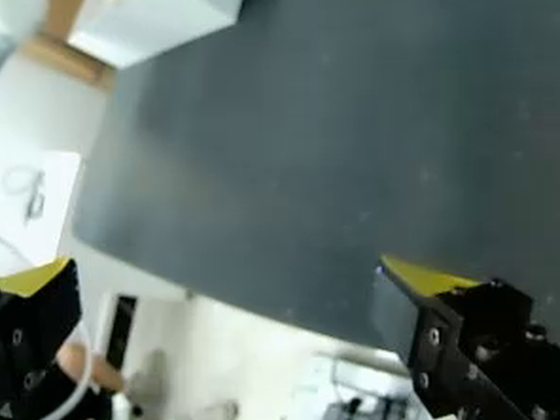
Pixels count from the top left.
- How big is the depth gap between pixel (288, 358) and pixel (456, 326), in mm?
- Approximately 1126 mm.
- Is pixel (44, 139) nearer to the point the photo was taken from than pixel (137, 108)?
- No.
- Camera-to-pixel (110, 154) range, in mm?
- Approximately 735 mm.
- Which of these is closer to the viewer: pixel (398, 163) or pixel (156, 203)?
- Pixel (398, 163).
